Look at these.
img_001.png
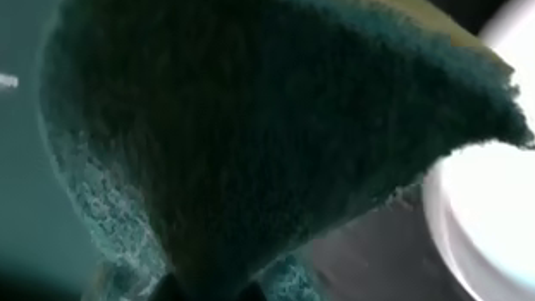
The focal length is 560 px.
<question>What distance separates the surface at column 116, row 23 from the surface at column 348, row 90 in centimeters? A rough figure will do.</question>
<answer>3</answer>
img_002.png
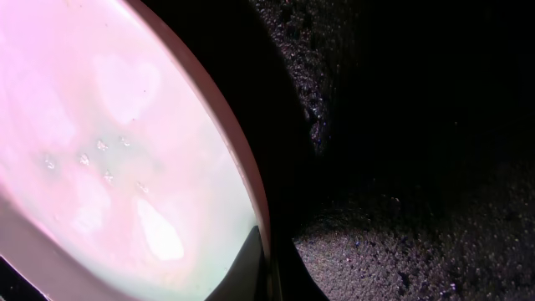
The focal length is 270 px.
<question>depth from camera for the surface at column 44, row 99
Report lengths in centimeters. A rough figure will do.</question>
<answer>11</answer>
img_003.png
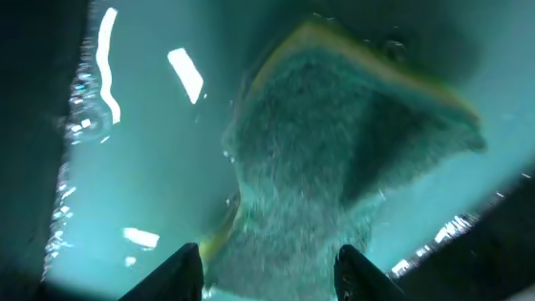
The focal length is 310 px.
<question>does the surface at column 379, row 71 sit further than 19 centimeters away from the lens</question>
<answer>No</answer>
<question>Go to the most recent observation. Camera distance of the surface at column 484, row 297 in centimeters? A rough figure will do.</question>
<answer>13</answer>
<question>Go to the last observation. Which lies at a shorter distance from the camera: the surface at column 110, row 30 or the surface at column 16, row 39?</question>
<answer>surface at column 16, row 39</answer>
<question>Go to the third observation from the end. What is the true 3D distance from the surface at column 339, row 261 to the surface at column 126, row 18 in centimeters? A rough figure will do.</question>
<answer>20</answer>
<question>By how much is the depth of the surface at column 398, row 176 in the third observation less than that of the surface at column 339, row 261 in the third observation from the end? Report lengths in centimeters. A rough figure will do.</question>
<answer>17</answer>
